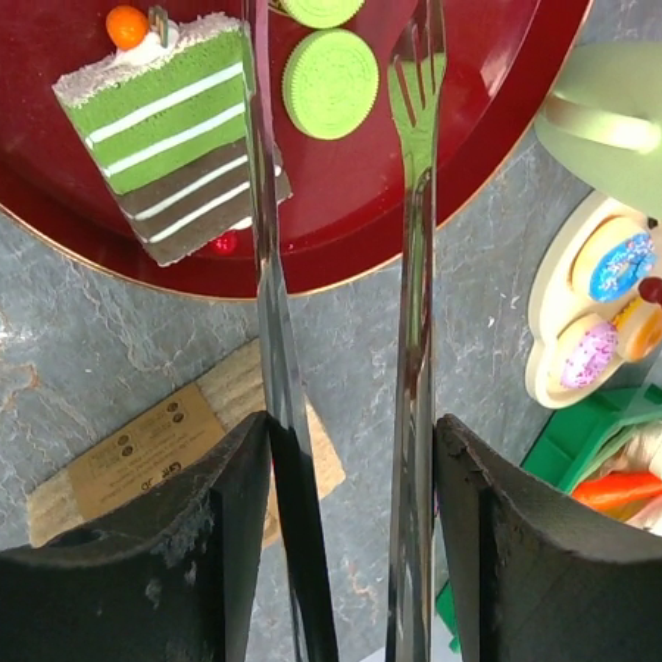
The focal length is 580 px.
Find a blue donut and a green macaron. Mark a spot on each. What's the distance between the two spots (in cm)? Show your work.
Blue donut: pixel (630, 261), depth: about 44.2 cm
Green macaron: pixel (333, 74), depth: about 24.1 cm
Gap across the image: about 22.5 cm
Depth gap = 44.2 - 24.1 = 20.1 cm
Straight-line distance = sqrt(gap across the image^2 + depth gap^2) = sqrt(22.5^2 + 20.1^2) = 30.2 cm
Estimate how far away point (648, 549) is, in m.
0.065
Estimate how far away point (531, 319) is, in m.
0.468
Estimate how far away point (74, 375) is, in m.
0.266
